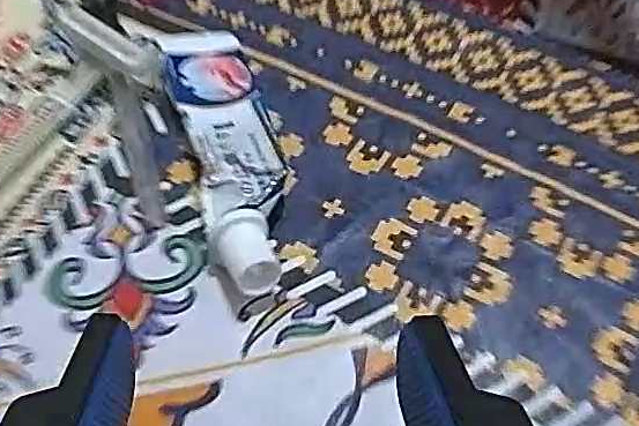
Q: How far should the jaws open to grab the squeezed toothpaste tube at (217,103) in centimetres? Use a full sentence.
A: To grasp the squeezed toothpaste tube at (217,103), the gripper must open about 2.4 centimeters.
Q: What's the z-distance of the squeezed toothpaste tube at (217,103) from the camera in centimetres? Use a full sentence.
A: The camera's distance to the squeezed toothpaste tube at (217,103) comes out to 22.7 centimeters.
